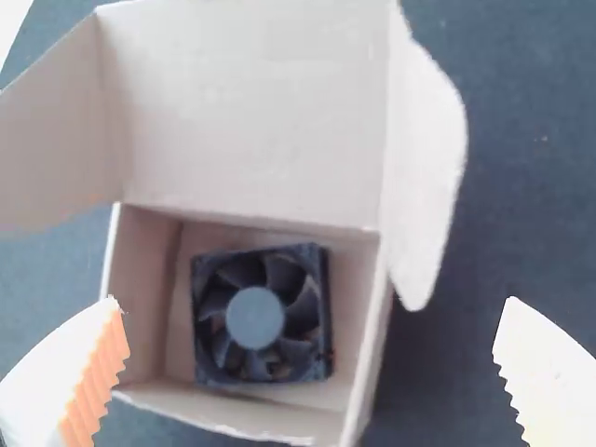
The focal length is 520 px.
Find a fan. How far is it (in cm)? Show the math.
Location: (259, 300)
Edges: (258, 250), (265, 382)
Size in pixels = √((265 − 258)² + (382 − 250)²) = 132 px
Actual size ≈ 9.2 cm
Distance from the camera = focal length × actual size ÷ size in pixels = 520 × 9.2 ÷ 132 = 36.2 cm
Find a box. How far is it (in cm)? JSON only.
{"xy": [235, 123], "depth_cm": 25.4}
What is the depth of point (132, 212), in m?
0.32
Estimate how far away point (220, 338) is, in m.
0.35
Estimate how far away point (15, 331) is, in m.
0.43
